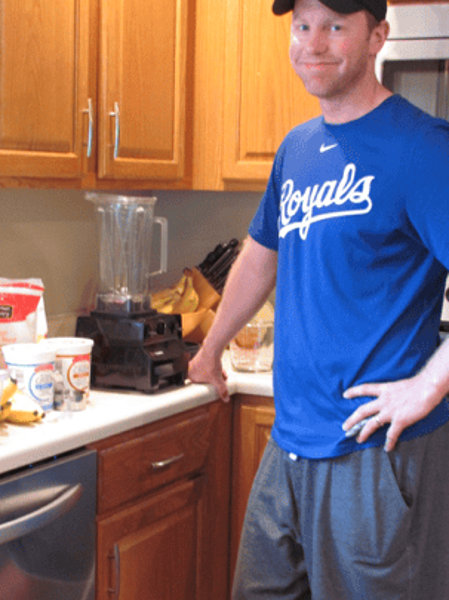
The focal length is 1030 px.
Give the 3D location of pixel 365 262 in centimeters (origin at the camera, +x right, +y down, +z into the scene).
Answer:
(25, -6, 183)

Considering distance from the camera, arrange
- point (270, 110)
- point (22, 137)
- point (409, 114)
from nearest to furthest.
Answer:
point (409, 114)
point (22, 137)
point (270, 110)

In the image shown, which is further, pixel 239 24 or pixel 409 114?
pixel 239 24

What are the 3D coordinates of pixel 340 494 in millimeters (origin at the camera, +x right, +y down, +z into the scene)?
(208, 349, 1848)

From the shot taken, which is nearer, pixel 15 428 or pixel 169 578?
pixel 15 428

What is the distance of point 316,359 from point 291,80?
101cm

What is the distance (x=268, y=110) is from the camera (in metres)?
2.69

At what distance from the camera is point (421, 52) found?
2415 millimetres

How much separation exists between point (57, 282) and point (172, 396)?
0.69 metres

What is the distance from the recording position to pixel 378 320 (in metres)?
1.82

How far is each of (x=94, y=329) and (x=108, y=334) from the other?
5 centimetres

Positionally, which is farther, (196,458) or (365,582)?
(196,458)

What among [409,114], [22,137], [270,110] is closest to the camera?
[409,114]

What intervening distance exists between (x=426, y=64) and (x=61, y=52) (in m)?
0.83

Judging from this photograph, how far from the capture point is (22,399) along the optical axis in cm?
197

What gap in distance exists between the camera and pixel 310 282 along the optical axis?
1885mm

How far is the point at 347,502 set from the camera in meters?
1.84

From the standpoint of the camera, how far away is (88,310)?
9.68 feet

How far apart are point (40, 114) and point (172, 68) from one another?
1.84 ft

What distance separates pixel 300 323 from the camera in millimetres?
1918

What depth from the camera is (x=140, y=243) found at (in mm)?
2671

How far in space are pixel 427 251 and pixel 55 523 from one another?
82 cm

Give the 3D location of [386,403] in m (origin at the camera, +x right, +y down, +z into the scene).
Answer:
(0.28, 0.18, 1.79)
